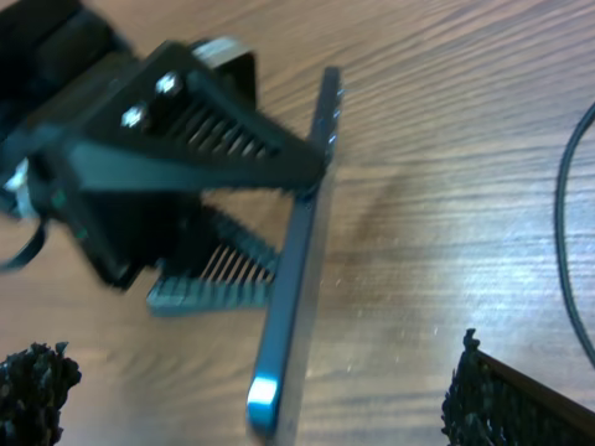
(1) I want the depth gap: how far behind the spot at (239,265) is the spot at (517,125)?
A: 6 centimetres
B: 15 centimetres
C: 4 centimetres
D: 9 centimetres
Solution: D
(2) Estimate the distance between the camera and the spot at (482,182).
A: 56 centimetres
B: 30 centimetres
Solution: B
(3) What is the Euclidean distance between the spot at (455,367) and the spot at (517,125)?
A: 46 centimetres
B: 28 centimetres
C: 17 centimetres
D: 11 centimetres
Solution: C
